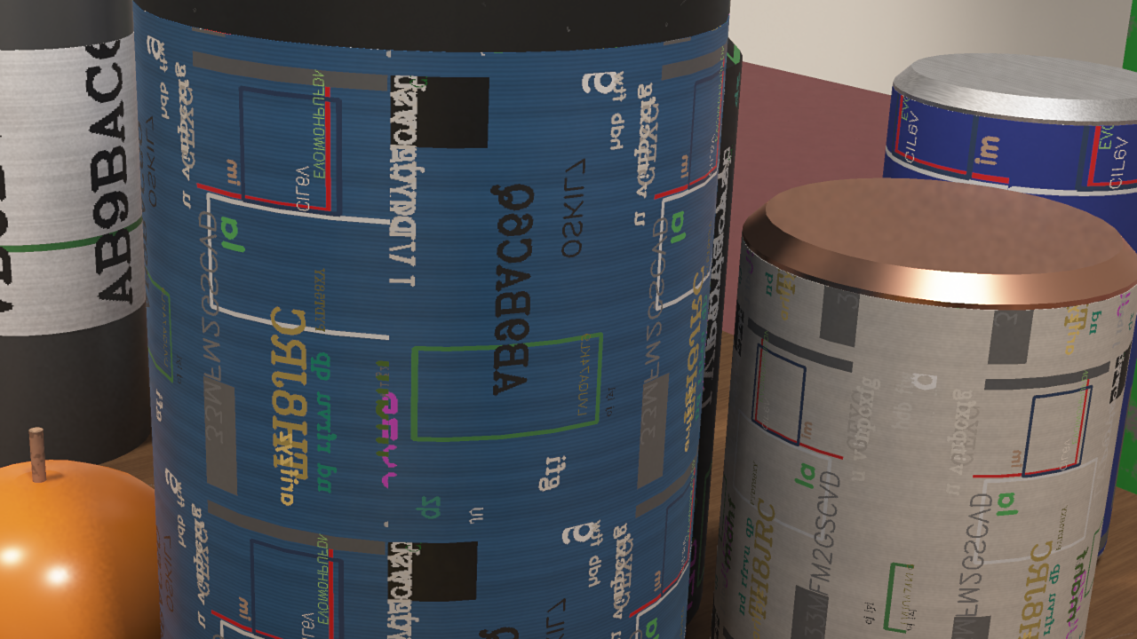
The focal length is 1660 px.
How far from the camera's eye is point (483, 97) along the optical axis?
0.21 meters

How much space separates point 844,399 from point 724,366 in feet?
0.84

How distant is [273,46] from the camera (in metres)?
0.21

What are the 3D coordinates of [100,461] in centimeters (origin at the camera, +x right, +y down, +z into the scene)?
(-12.9, 3.9, 45.6)

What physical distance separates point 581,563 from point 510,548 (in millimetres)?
12

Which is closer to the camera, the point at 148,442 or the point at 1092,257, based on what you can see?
the point at 1092,257

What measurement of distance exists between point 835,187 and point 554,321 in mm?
126

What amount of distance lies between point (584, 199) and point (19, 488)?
0.14 metres

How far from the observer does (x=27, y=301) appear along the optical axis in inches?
17.01

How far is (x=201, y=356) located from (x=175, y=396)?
0.01 m

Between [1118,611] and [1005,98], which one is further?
[1118,611]

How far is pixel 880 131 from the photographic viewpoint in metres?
5.37

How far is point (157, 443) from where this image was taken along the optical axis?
0.830ft

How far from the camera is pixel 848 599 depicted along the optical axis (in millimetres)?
302

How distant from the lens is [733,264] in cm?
390.9

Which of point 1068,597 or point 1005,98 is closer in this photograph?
point 1068,597

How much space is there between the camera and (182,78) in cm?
22.2

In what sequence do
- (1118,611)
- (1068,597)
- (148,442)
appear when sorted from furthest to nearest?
(148,442) > (1118,611) > (1068,597)

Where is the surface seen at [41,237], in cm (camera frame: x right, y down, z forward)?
(-13.6, -2.1, 42.8)

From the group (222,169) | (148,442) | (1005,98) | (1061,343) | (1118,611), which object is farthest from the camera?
(148,442)

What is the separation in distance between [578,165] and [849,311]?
85mm

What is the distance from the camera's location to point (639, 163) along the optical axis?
0.23m

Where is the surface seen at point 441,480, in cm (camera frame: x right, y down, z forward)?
(-1.7, 2.2, 22.7)
